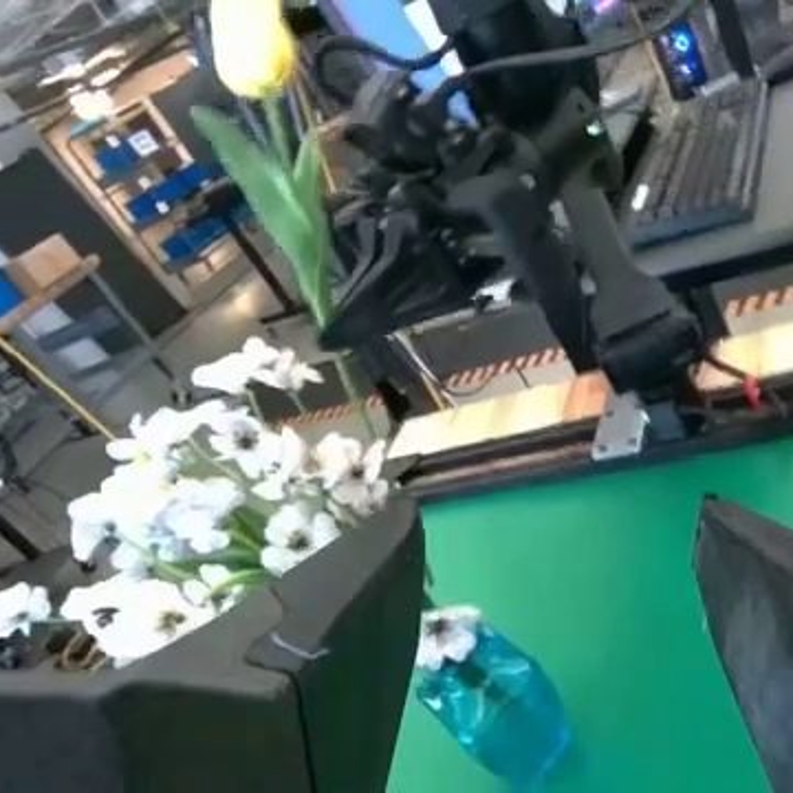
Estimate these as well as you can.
From the wrist camera, does the yellow tulip located at (247, 45) show up left or right of the gripper? Answer in a sentence.

With the gripper as reference, the yellow tulip located at (247, 45) sits to the left.

gripper pushed 200mm where it points... still short of the yellow tulip located at (247, 45)?

Yes

In this camera frame, is the yellow tulip located at (247, 45) above or below where the gripper is pointing, i.e. should it move up or down? Answer in a sentence.

For the jaws to point directly at the yellow tulip located at (247, 45), the camera frame direction is up.

